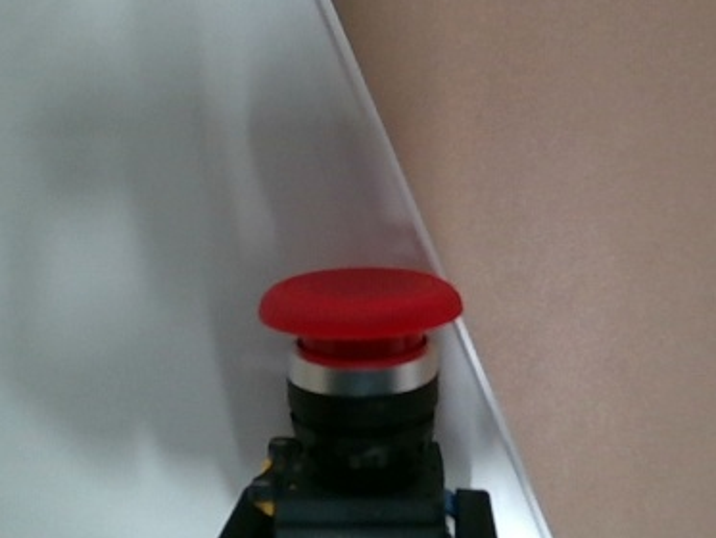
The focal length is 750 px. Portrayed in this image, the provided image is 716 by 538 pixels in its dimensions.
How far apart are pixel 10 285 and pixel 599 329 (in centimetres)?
22.7

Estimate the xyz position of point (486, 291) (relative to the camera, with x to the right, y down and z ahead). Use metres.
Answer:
(0.055, 0.009, 0.311)

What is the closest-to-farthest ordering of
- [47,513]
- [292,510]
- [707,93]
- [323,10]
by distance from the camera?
[292,510], [323,10], [47,513], [707,93]

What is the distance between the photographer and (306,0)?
0.517ft

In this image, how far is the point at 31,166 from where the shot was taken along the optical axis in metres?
0.17

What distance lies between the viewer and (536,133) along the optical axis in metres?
0.30

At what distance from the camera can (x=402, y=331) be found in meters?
0.14

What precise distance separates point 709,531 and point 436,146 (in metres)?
0.21

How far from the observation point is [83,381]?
177mm

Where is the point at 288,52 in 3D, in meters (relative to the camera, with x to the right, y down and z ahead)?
(-0.014, -0.046, 0.160)

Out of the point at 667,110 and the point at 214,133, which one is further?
the point at 667,110

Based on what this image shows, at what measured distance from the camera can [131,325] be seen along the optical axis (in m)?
0.17

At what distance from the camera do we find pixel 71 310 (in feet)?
0.57

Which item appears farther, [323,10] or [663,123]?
[663,123]

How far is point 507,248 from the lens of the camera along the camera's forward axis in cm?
30.8

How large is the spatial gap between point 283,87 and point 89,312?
2.66 inches

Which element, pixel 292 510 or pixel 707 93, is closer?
pixel 292 510

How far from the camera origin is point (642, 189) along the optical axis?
30.0cm

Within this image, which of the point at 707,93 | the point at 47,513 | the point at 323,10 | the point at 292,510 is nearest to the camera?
the point at 292,510

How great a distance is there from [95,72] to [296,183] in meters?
0.05

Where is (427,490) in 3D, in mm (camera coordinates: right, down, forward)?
(13, 41, 137)

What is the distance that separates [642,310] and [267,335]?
19.6cm
